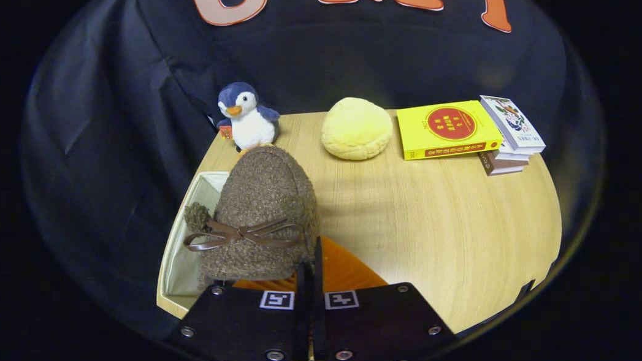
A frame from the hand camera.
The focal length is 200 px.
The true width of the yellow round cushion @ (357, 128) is 164 mm.
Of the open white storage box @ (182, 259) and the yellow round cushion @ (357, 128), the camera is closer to the open white storage box.
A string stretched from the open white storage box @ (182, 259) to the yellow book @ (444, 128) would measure 655 mm.
